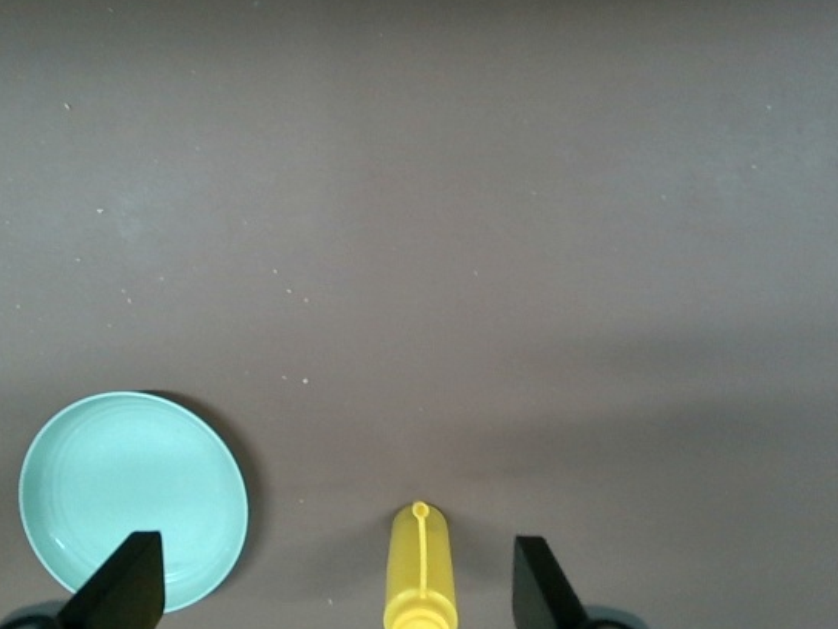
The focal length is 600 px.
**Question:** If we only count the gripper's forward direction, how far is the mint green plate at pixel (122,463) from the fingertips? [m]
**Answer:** 0.348 meters

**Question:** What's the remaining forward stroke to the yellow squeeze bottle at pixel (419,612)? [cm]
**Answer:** 20.0 centimeters

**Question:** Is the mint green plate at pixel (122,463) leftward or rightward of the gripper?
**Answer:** Left

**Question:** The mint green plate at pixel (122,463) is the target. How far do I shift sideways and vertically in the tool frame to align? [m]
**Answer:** Left by 0.215 meters, down by 0.097 meters

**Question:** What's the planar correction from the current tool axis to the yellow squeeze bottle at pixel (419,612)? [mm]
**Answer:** Right by 35 millimeters, down by 145 millimeters

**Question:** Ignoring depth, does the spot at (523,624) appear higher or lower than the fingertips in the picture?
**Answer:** Lower

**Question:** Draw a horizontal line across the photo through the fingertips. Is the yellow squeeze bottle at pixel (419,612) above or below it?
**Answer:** Below

